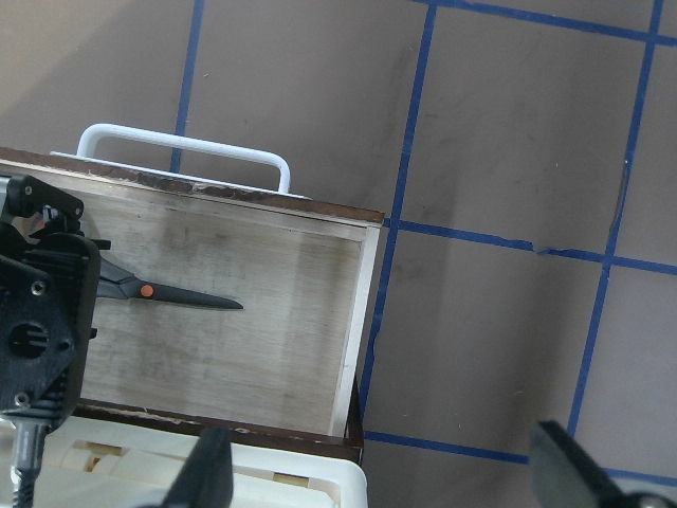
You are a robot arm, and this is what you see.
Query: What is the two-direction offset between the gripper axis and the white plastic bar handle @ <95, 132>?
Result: The gripper should go 20.3 cm to the left and 13.0 cm up.
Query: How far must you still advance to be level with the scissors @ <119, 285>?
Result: Around 24.7 cm to go.
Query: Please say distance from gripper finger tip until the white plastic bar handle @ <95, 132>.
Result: approx 33.4 cm
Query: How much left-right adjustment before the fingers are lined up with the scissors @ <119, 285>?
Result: Estimate: 19.8 cm to the left.
